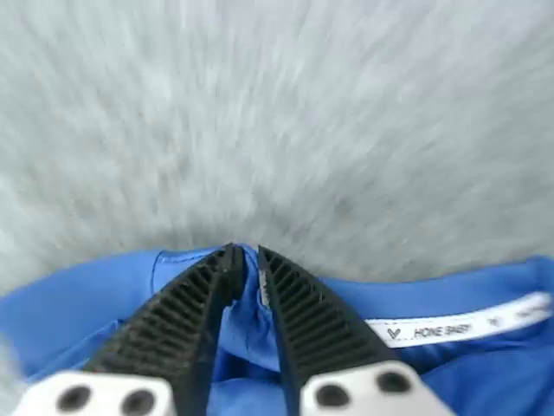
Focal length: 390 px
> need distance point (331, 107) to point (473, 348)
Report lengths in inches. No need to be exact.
Looks like 4 inches.
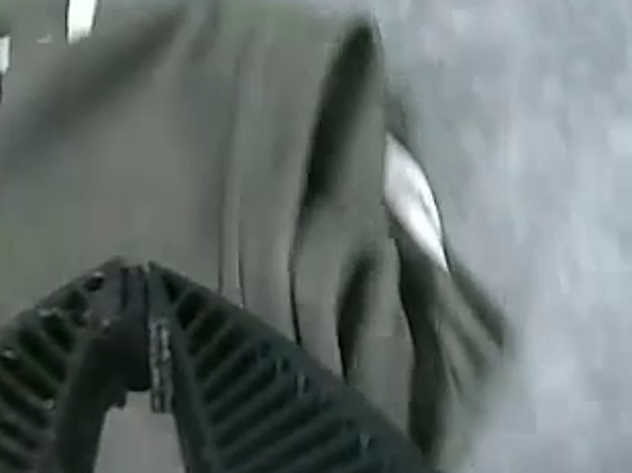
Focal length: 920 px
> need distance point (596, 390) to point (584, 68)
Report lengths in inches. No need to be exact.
Looks like 3 inches.
